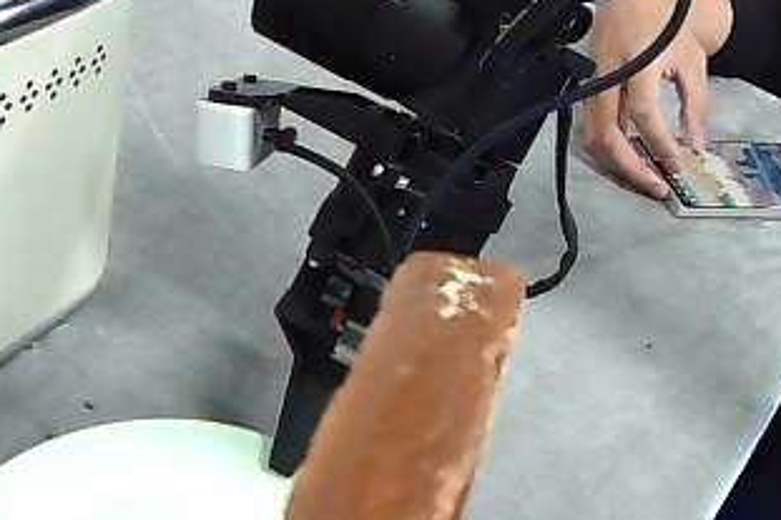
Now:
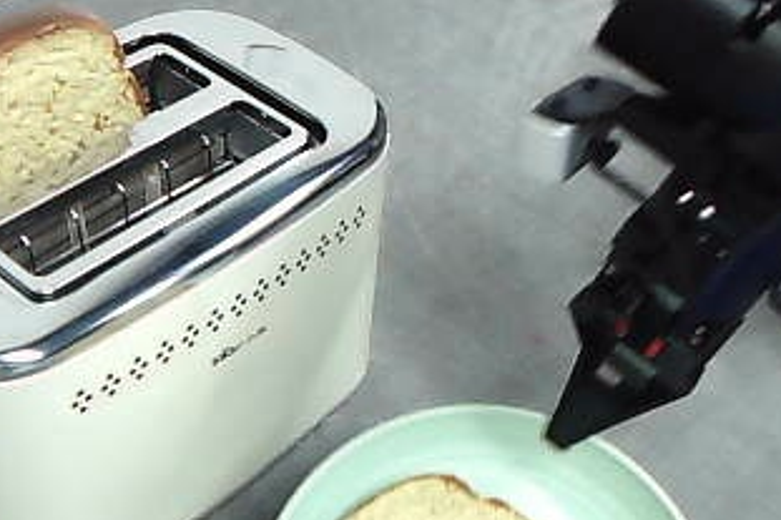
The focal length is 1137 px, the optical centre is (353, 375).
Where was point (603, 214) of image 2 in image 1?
hidden
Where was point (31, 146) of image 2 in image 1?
out of view
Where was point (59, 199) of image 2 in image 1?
out of view
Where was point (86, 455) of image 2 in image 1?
out of view
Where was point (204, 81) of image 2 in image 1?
out of view
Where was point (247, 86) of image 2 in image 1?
out of view
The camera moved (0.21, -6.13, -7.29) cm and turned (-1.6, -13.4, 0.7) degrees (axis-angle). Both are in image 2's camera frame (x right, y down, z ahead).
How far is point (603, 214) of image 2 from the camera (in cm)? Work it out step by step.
In image 1: hidden, so can't triangulate
Depth ≈ 76.8 cm
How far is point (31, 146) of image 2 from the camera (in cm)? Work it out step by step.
In image 1: out of view, so can't triangulate
Depth ≈ 48.9 cm
